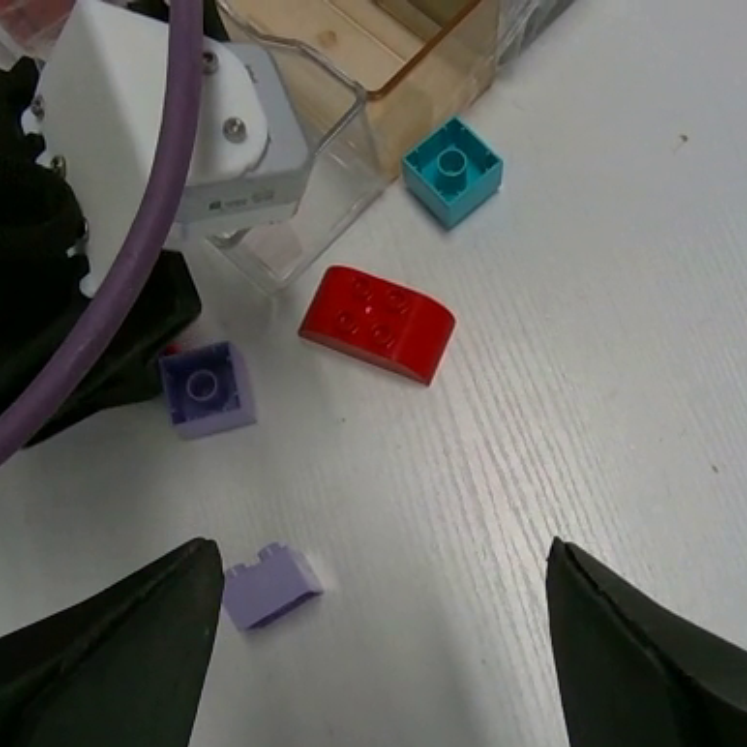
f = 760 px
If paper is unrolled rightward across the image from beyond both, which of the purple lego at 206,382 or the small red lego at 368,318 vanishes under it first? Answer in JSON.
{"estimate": "the purple lego"}
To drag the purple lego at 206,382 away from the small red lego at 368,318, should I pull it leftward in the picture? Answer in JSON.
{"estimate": "yes"}
